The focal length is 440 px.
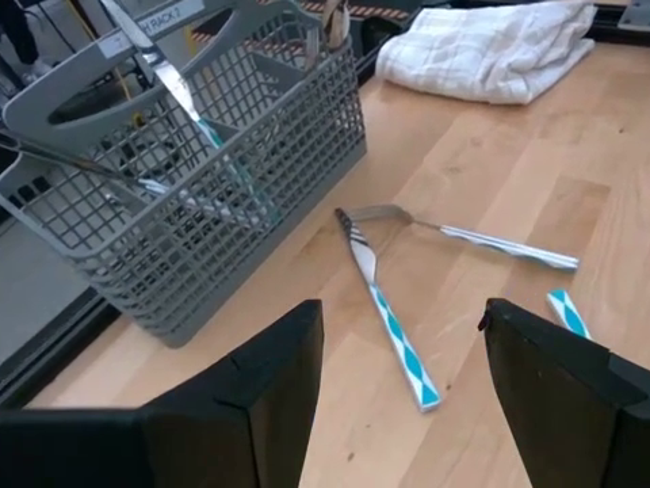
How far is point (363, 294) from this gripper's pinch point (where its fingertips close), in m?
0.276

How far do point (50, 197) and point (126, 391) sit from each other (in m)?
0.164

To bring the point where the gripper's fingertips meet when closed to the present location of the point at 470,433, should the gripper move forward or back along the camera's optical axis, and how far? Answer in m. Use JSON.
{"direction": "forward", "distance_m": 0.179}

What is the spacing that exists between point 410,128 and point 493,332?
46.7 cm

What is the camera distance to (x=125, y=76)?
380 mm

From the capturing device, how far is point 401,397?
315 mm

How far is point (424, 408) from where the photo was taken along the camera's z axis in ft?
0.983

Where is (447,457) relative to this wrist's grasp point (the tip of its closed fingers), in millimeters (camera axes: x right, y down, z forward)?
(61, 121, 173)

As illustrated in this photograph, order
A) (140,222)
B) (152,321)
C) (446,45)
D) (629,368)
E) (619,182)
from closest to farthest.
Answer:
1. (629,368)
2. (140,222)
3. (152,321)
4. (619,182)
5. (446,45)

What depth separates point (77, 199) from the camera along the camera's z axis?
0.357 m

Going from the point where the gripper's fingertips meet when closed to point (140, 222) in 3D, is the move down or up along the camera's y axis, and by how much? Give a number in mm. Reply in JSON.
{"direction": "up", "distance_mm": 35}

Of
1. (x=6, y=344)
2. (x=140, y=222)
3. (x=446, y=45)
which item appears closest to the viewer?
(x=140, y=222)

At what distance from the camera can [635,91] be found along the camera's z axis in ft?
1.581

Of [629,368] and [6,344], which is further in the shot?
[6,344]

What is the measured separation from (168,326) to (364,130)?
292 millimetres

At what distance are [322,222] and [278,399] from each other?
384mm

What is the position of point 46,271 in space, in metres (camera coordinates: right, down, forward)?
(-1.109, 0.112, 1.843)

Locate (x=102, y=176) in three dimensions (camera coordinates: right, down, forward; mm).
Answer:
(-173, -52, 357)

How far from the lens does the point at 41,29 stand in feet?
8.396

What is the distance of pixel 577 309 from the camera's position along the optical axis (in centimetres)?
32.7

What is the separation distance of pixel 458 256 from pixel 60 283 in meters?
1.803

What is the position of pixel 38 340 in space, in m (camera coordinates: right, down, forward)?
(-0.255, 0.087, 0.411)

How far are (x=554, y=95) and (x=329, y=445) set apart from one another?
0.470 meters

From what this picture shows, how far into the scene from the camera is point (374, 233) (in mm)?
428

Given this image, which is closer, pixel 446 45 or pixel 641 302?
pixel 641 302

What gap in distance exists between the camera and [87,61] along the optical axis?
0.338 m

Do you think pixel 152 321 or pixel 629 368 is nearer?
pixel 629 368
